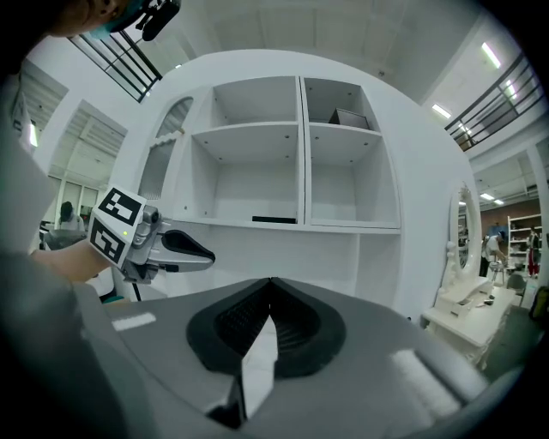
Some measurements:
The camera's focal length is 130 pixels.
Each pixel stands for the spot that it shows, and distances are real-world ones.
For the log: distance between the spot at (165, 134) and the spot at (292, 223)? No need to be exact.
about 65 centimetres
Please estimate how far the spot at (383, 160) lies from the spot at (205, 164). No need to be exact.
about 68 centimetres
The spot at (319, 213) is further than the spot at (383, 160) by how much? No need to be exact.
about 21 centimetres
